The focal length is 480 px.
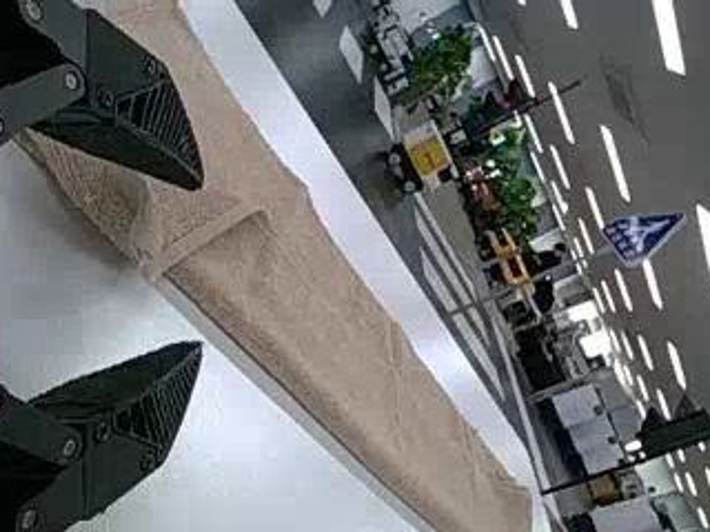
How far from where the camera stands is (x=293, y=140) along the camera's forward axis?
54.7 centimetres

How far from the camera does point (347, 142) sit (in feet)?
14.682

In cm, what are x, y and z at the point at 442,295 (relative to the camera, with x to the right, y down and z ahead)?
(96.9, 32.9, 526.1)

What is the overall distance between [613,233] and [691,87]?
1.459 m

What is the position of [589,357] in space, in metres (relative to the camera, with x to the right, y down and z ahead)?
(4.258, 1.675, 8.531)

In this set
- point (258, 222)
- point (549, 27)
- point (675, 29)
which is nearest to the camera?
point (258, 222)

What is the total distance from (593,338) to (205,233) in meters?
9.474

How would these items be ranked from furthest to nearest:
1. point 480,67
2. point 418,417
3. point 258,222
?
point 480,67 > point 418,417 > point 258,222

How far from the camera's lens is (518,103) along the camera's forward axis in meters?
6.426

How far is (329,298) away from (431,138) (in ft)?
17.443

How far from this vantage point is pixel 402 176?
19.416ft

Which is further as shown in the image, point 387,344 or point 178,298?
point 387,344

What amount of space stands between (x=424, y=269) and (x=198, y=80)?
4766 mm

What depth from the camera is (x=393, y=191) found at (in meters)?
5.458

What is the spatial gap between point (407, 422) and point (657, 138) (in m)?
5.501

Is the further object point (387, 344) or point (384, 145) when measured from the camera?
point (384, 145)

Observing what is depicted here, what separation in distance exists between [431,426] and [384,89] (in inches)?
337.23

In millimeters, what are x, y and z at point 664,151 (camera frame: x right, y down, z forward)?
(3177, -1174, 4755)

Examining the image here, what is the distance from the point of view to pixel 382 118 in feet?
22.845

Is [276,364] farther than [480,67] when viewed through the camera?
No

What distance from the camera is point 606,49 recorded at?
506.4cm

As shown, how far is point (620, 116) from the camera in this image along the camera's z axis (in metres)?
5.636

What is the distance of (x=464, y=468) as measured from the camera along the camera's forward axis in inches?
21.06
